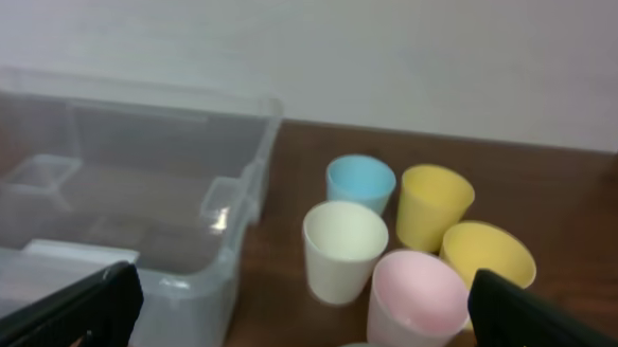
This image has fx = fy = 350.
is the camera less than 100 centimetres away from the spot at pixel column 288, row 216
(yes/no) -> yes
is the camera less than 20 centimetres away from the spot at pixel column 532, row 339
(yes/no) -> yes
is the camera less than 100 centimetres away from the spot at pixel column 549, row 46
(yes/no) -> yes
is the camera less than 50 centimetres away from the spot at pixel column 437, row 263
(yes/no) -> yes
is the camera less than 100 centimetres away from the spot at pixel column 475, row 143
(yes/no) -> yes
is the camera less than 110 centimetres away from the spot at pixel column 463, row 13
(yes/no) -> yes
